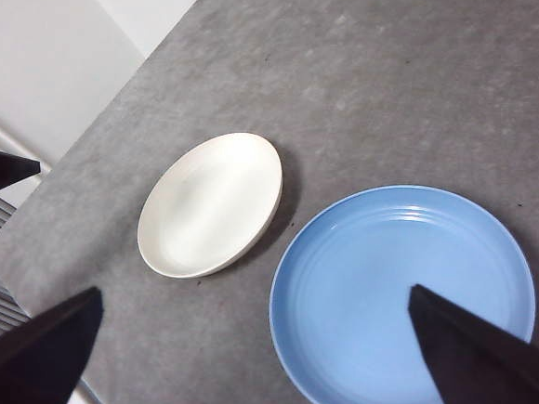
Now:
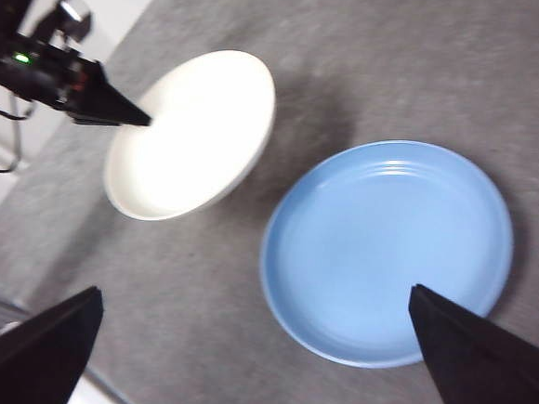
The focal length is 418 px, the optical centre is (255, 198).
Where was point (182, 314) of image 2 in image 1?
[186, 344]
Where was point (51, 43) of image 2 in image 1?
moved
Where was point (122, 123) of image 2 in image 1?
moved
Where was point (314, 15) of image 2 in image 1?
[341, 47]
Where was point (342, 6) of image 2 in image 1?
[370, 39]
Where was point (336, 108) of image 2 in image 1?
[357, 144]
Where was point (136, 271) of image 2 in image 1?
[143, 294]
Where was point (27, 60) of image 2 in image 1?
moved
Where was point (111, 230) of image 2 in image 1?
[122, 248]
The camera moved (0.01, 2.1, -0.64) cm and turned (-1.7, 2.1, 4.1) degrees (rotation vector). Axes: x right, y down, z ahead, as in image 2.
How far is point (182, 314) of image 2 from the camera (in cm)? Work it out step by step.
In image 1: (186, 344)
Lens distortion: small
Corrected for the turn = (186, 344) rotated by (1.7, -2.1, -4.1) degrees = (181, 336)
Parallax in y = 336 - 314 = 22 px
Pixels from centre = 336 - 198 = 138 px
Depth = (focal length * move down - pixels from centre * move ahead) / parallax = (418 * 2.1 - 138 * (-0.64)) / 22 = (877.8 - (-88.32)) / 22 = 966.12 / 22 = 43.9 cm
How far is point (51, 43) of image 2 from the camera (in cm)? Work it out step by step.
In image 1: it moved, so can't triangulate
Depth ~ 39.5 cm
